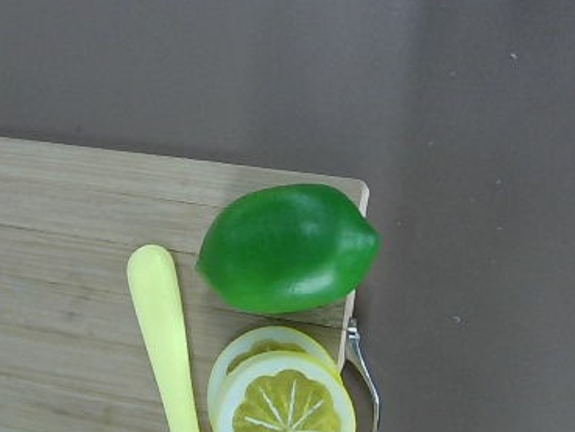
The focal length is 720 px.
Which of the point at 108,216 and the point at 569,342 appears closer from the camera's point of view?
the point at 569,342

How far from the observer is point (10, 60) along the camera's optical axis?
376 millimetres

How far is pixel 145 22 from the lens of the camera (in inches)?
14.27

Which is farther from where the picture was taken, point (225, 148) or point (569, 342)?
point (225, 148)

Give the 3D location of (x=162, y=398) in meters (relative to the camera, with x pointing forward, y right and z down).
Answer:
(0.314, -0.054, 0.079)

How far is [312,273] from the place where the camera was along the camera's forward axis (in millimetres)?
267

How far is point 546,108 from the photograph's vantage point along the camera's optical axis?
31.6 centimetres

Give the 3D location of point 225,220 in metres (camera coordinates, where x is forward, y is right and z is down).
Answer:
(0.281, -0.024, 0.002)

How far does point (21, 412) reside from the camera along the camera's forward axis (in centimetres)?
33.8

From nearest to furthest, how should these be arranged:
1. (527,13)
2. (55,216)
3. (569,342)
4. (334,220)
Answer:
(334,220)
(569,342)
(527,13)
(55,216)

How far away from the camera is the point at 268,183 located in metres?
0.33

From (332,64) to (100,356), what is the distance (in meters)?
0.17

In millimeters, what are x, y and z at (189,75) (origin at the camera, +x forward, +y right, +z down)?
(354, -47, -68)

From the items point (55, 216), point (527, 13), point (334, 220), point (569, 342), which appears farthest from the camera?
point (55, 216)

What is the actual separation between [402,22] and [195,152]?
115 millimetres

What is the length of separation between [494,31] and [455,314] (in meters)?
0.13

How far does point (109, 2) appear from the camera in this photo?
1.208 ft

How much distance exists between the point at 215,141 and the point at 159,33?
6.3 centimetres

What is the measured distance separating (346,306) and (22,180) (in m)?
0.17

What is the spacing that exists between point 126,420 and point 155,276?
6.6cm

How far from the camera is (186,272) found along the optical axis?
325 millimetres

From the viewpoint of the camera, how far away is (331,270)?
0.881 feet
